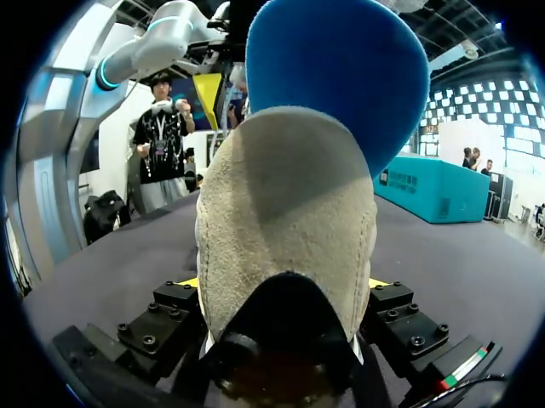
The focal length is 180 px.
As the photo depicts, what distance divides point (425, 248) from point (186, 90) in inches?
86.19

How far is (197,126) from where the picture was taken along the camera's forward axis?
61.97 inches

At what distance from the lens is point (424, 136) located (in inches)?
162.59

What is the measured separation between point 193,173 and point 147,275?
12.334 ft

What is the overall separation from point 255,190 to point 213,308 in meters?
0.05

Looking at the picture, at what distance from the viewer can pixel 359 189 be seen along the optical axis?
0.204 feet

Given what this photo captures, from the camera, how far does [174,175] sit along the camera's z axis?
128.5cm

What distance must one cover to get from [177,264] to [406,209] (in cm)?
50.2

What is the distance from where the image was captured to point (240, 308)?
0.178 ft

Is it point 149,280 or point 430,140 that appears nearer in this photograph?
point 149,280

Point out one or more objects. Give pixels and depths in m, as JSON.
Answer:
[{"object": "beige suede sneaker", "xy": [285, 205], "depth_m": 0.057}]

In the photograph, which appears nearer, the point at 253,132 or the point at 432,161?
the point at 253,132

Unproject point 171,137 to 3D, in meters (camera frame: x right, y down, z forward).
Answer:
(-0.913, -0.583, 1.160)

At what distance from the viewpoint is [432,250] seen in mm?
194

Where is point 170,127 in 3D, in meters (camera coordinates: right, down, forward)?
(-0.913, -0.654, 1.123)

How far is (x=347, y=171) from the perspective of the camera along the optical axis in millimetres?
61

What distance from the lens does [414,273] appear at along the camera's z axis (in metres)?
0.15

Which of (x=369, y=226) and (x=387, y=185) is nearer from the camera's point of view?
(x=369, y=226)
